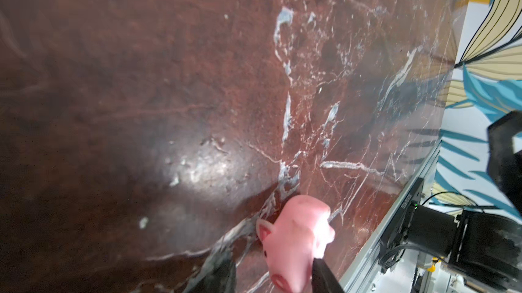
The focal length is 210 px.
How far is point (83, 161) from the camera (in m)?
0.053
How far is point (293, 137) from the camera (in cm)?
11.1
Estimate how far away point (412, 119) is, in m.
0.284
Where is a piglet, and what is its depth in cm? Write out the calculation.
Location: (294, 239)
Opposite edges: (257, 220), (321, 258)
Size in the image = √((321 - 257)² + (258 - 220)²) = 74 px
True size ≈ 3.5 cm
Distance from the camera = focal length · true size / size in the image = 210 · 3.5 / 74 = 9.9 cm
